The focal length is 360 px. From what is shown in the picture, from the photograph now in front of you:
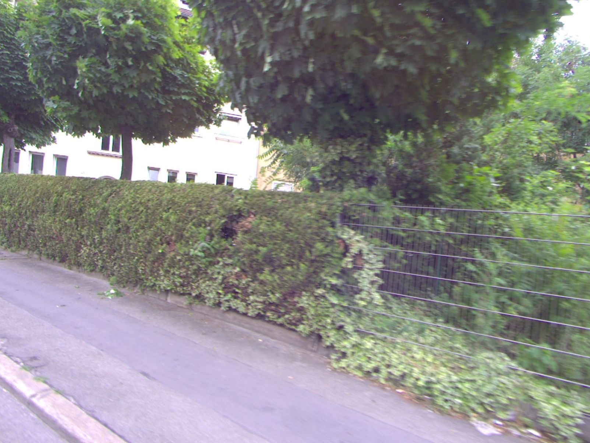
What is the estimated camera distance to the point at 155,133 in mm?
6890

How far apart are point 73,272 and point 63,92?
2893mm

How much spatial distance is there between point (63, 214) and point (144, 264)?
2.33 m

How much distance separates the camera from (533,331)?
4.60 metres

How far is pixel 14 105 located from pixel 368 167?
912 centimetres

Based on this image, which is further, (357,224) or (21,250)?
(21,250)

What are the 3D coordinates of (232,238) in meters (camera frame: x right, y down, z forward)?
(-0.84, 0.23, 5.00)

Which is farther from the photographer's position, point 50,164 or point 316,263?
point 50,164

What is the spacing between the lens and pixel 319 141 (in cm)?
416

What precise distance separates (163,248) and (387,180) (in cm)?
309

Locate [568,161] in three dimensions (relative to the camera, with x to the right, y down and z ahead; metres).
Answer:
(4.81, -1.02, 6.24)

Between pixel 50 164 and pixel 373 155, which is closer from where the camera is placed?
pixel 373 155

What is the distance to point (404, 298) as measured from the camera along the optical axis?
4584 mm

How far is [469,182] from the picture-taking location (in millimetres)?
4263

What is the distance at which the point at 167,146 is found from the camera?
751cm

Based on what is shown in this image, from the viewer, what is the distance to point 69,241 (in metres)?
6.46

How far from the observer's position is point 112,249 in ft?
18.7

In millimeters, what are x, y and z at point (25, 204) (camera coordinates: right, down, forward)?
(-5276, -310, 7358)

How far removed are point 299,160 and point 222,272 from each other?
5492 millimetres

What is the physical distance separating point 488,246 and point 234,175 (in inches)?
614

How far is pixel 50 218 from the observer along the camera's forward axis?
671 cm

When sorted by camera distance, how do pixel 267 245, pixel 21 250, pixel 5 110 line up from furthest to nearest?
pixel 5 110 → pixel 21 250 → pixel 267 245

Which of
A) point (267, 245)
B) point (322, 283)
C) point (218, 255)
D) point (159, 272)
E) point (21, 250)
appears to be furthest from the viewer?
point (21, 250)
